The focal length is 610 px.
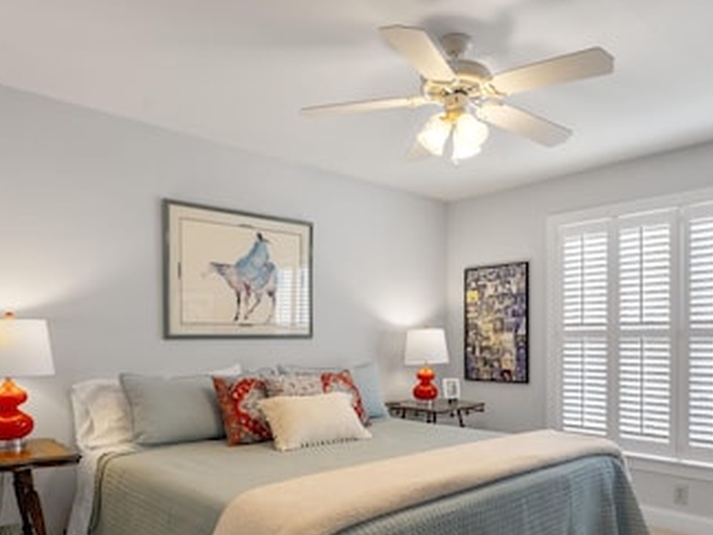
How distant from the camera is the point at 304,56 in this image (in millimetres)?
2738

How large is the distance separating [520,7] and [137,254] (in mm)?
2414

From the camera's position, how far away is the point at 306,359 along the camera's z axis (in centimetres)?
422

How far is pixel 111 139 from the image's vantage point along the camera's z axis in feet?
11.8

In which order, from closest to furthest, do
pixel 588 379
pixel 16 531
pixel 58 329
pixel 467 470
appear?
pixel 467 470
pixel 16 531
pixel 58 329
pixel 588 379

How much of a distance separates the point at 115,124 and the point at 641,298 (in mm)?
3321

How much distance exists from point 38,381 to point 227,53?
187 cm

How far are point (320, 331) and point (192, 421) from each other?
136 centimetres

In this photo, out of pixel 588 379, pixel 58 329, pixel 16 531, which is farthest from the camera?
pixel 588 379

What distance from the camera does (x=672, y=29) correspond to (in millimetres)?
2366

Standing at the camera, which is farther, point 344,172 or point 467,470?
point 344,172

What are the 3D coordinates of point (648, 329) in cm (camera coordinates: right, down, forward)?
(192, 41, 376)

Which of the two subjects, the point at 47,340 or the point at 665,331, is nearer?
the point at 47,340

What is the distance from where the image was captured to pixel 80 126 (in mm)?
3504

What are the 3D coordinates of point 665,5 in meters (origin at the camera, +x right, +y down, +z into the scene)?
(1.12, -0.93, 2.21)

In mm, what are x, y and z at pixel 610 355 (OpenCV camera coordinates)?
(1756, 609, 3957)

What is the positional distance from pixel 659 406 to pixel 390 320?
2054 mm

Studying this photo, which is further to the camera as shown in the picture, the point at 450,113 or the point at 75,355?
the point at 75,355

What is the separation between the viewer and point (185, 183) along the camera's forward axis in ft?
12.6

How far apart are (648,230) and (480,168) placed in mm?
1199

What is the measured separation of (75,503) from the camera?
3049 millimetres

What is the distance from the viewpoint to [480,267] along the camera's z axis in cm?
491

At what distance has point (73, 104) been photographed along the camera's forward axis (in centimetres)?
349
